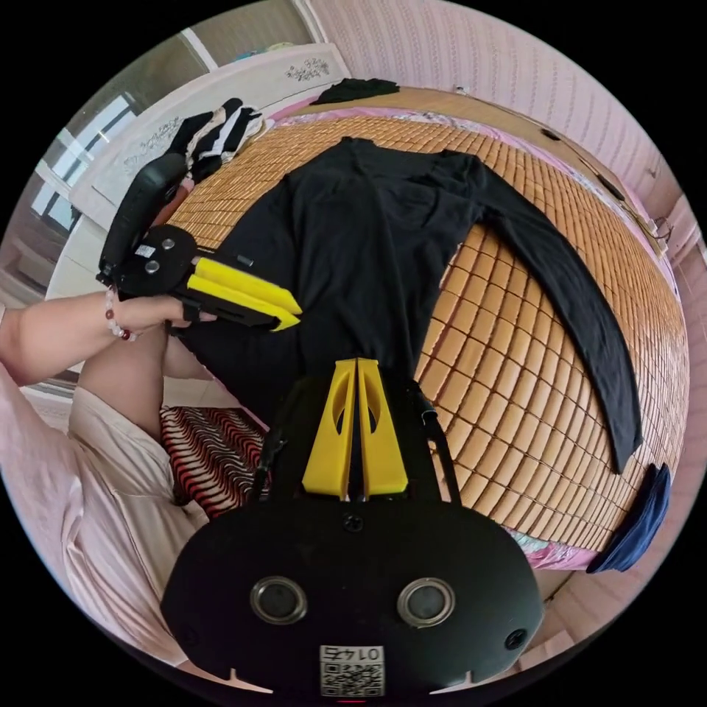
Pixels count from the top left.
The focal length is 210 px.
(1) Tell me the distance from the viewpoint to the spot at pixel (495, 434).
Solution: 16.9 centimeters
(2) depth check: the spot at pixel (254, 451) vs the spot at pixel (401, 443), which is farther
Solution: the spot at pixel (254, 451)
(3) The spot at pixel (339, 209) vs the spot at pixel (468, 330): is the first one nearer the camera? (yes/no)
Solution: no
(4) Would you say the spot at pixel (420, 272) sits under 10 centimeters away from the camera? (yes/no)
Solution: no
